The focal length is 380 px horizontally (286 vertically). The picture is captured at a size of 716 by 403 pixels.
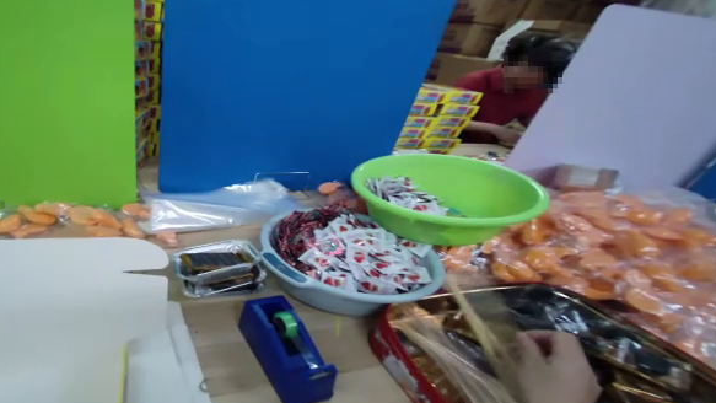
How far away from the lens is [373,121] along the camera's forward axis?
99.7 cm

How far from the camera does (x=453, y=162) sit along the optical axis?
84.6 cm

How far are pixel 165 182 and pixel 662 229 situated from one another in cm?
100.9

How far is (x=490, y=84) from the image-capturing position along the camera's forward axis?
84.80 inches

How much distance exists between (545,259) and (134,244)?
2.437 ft

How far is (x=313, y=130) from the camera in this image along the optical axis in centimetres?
91.3

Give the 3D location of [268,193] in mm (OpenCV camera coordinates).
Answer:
(-221, -26, 950)

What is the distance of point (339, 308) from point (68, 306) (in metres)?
0.39

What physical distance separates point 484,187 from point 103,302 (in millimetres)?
714

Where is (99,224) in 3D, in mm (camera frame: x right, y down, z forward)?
(-469, 60, 611)

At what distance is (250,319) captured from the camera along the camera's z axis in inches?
19.53

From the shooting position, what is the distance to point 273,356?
1.486 feet

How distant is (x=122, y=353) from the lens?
35.5 centimetres

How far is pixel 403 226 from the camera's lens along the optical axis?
717mm

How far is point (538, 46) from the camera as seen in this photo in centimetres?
196.7

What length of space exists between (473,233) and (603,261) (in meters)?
0.27

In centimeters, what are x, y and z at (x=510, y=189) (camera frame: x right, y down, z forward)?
(25.5, -2.9, 81.3)
